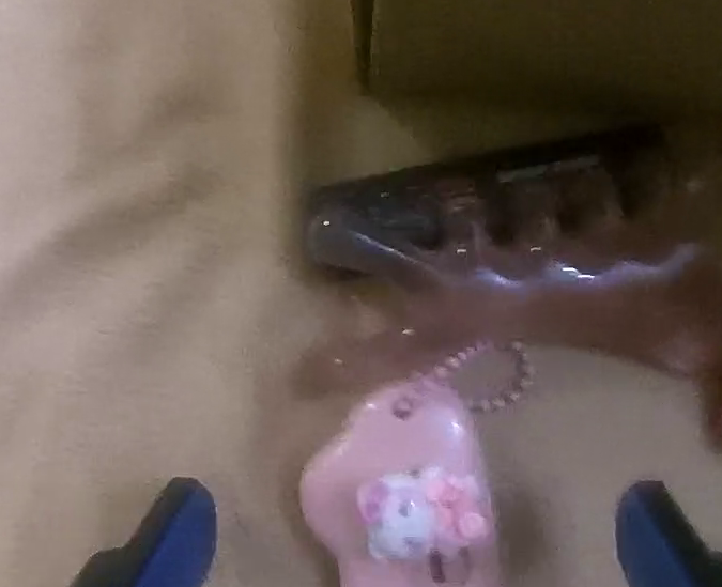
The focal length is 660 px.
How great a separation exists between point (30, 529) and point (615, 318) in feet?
0.458

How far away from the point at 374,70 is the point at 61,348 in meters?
0.088

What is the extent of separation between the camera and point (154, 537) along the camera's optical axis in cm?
9.7

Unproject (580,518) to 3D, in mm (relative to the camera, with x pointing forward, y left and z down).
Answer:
(134, -48, 50)

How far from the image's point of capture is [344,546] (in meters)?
0.126

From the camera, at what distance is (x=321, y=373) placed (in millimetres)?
135

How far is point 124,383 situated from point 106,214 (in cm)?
3.7

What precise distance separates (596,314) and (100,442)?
0.361ft

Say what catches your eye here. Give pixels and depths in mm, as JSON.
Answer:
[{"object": "clip", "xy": [567, 310], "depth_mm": 132}, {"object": "pink charm", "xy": [409, 525], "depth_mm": 121}]

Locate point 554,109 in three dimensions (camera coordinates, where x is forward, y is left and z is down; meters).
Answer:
(0.128, -0.039, -0.038)

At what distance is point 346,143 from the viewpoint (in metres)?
0.137

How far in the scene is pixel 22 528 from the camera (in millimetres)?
131

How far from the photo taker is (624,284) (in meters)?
0.132

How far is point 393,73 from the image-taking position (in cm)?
11.6

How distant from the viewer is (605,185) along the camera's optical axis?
0.130 metres
